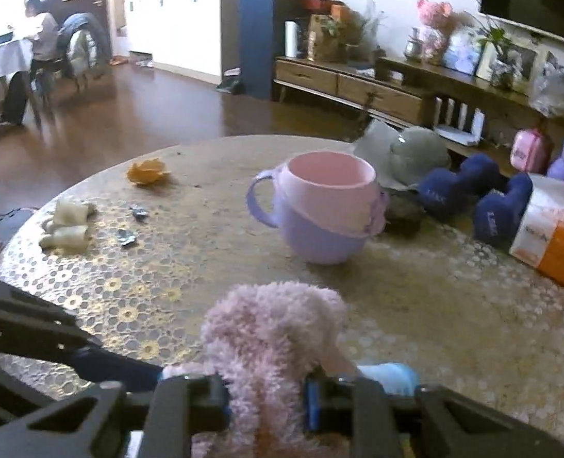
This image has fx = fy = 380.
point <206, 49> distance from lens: 3.06 m
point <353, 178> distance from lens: 0.38 m
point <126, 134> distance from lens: 2.21 m
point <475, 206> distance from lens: 0.44 m
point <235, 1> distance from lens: 2.71 m
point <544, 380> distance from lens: 0.26 m
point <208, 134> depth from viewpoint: 2.14 m
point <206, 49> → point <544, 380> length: 3.39 m
